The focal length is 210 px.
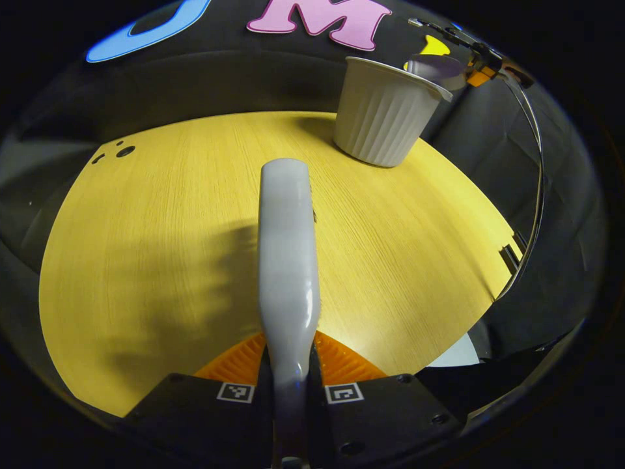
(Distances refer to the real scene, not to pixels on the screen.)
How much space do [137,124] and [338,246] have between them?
623 mm

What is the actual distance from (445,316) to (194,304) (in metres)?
0.33

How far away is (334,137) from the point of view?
16.86 inches

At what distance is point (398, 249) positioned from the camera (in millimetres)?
290

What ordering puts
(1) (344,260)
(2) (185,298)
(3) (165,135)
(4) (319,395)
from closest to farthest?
(4) (319,395) < (2) (185,298) < (1) (344,260) < (3) (165,135)

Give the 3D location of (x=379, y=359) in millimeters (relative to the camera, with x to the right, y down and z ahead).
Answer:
(79, 157, 186)

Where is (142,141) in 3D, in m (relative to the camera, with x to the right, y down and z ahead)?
(-0.414, -0.274, 0.340)

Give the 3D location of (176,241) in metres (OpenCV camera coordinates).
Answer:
(-0.169, 0.010, 0.219)

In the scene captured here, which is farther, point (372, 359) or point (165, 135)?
point (165, 135)

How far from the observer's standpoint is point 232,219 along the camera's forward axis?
25.9 centimetres

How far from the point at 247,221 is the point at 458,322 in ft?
1.16

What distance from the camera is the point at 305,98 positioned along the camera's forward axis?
495 mm

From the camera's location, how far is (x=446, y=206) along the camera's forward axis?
1.308ft

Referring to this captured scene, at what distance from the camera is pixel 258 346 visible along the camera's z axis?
0.11m

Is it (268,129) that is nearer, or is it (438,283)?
(438,283)

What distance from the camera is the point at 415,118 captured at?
0.29 meters

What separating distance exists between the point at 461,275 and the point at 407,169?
0.30 metres

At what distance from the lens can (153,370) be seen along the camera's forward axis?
120 mm

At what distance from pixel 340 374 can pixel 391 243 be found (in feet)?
0.80

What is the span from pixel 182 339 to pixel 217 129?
1.590 ft

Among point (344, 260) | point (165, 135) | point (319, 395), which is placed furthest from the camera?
point (165, 135)

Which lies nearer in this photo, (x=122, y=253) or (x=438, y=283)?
(x=122, y=253)

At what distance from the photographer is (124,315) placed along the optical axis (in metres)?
0.14
